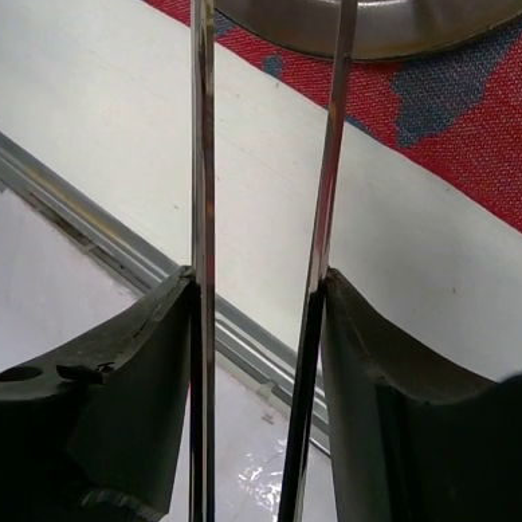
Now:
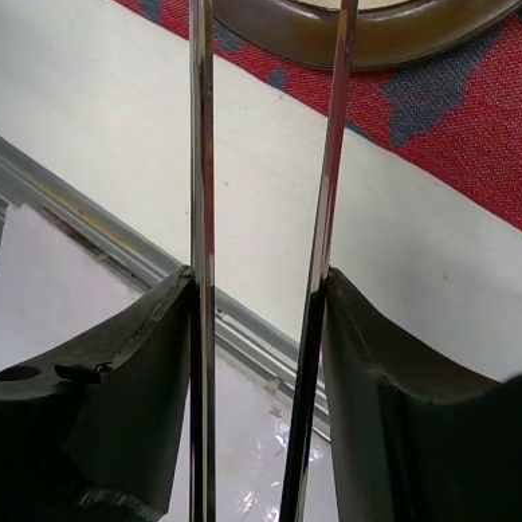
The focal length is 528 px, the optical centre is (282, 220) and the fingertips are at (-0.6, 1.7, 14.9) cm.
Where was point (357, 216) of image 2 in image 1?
[360, 218]
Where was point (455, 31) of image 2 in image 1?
[477, 19]
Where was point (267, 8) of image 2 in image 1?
out of view
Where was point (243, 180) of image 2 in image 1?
[236, 174]
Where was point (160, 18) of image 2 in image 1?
out of view
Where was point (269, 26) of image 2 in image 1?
[262, 6]
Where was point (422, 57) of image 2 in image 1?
[436, 48]
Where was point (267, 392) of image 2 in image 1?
[259, 397]
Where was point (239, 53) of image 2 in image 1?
[230, 35]
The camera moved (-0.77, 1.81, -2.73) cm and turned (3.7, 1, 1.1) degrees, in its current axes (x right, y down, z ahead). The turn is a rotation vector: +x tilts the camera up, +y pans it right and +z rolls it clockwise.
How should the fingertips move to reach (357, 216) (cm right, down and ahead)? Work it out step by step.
In image 1: (360, 218)
Lens distortion: small
With the camera's turn undone = (360, 218) rotated by (-3.7, -1, -1.1) degrees = (351, 251)
Shift in y = 251 − 216 = 35 px
Pixels from centre = 251 − 220 = 31 px
Depth = (focal length × move down − pixels from centre × move ahead) / shift = (528 × 1.81 − 31 × (-2.73)) / 35 = (955.68 − (-84.63)) / 35 = 1040.31 / 35 = 29.7 cm
Right of the camera = (x − centre x) × depth / focal length = (357 − 282) × 29.7 / 528 = 4.2 cm
Down from the camera = (y − centre y) × depth / focal length = (216 − 220) × 29.7 / 528 = -0.2 cm
From the fingertips = (right, down, depth) − fingertips = (4.2, -0.2, 29.7) − (-0.6, 1.7, 14.9) = (4.8, -1.9, 14.8) cm
If I closed now, would that point be between the fingertips? no
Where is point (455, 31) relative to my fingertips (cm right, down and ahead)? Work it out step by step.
In image 1: (477, 19)
Lens distortion: small
With the camera's turn undone = (477, 19) rotated by (-3.7, -1, -1.1) degrees = (459, 55)
Shift in y = 55 − 31 = 24 px
Pixels from centre = 55 − 220 = -165 px
Depth = (focal length × move down − pixels from centre × move ahead) / shift = (528 × 1.81 − (-165) × (-2.73)) / 24 = (955.68 − 450.45) / 24 = 505.23 / 24 = 21.1 cm
Right of the camera = (x − centre x) × depth / focal length = (455 − 282) × 21.1 / 528 = 6.9 cm
Down from the camera = (y − centre y) × depth / focal length = (31 − 220) × 21.1 / 528 = -7.6 cm
From the fingertips = (right, down, depth) − fingertips = (6.9, -7.6, 21.1) − (-0.6, 1.7, 14.9) = (7.5, -9.3, 6.2) cm
If I closed now, would that point be between the fingertips? no
